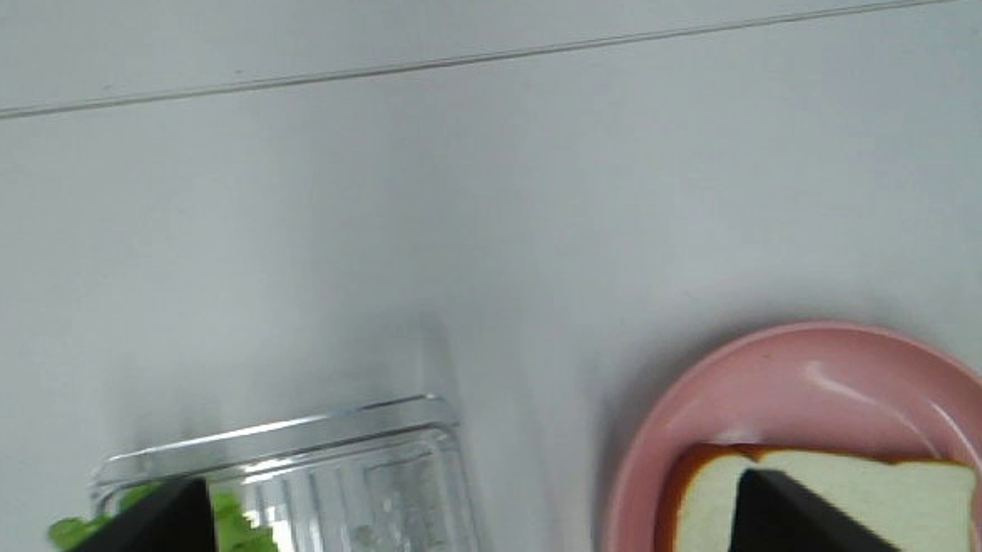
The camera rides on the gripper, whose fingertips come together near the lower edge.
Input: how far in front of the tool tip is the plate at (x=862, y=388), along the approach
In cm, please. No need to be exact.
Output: Still 23 centimetres.
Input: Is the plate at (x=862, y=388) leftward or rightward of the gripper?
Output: Right for the plate at (x=862, y=388).
